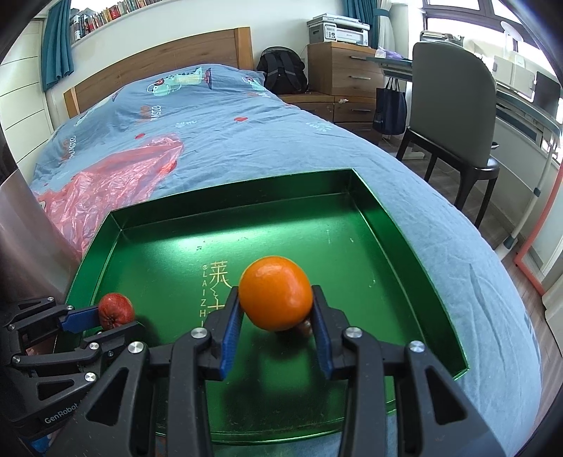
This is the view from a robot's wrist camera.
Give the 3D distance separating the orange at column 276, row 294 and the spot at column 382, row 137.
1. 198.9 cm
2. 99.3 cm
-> 1
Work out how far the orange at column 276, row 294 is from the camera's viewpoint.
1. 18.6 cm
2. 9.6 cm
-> 2
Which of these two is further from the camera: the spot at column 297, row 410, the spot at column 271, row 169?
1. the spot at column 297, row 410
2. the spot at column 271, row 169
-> 2
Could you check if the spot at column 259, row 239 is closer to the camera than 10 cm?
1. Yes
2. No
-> 2
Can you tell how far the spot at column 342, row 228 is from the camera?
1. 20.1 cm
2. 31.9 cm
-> 1
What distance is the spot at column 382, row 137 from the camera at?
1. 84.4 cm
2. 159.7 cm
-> 2
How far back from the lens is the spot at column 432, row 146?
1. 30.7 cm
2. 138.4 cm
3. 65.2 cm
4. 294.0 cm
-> 3
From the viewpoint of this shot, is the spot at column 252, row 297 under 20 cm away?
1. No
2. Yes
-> 2
